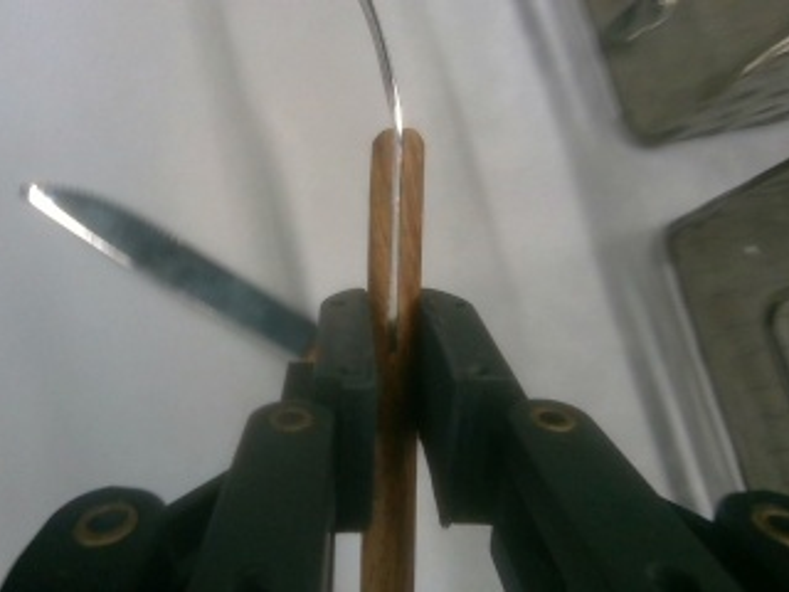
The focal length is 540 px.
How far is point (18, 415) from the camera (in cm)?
16.1
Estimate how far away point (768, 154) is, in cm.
19.5
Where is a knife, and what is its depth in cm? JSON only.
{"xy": [146, 250], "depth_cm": 17.2}
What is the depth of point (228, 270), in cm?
17.4
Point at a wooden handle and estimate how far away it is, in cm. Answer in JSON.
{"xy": [390, 534], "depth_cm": 8.9}
